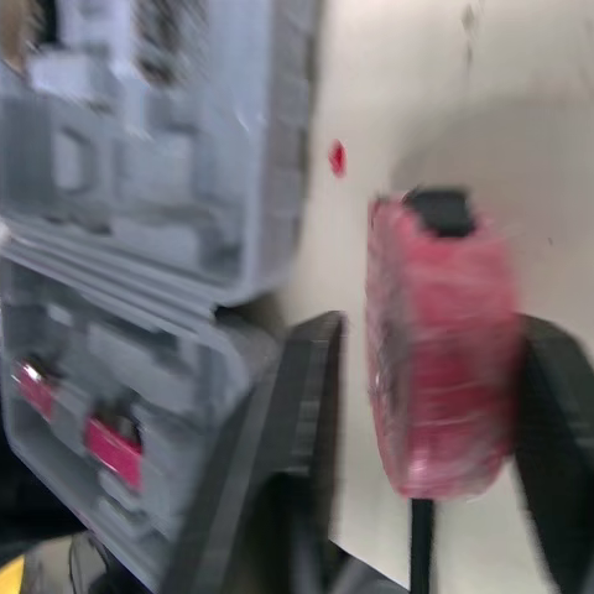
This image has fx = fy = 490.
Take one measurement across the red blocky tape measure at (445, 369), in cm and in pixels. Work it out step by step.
Physical size ≈ 5.7 cm
Edge pixels: (440, 191), (450, 498)
Apparent size = √((450 - 440)² + (498 - 191)²) = 307 px
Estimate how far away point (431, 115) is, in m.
0.12
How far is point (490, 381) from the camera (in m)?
0.08
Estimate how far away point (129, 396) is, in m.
0.20
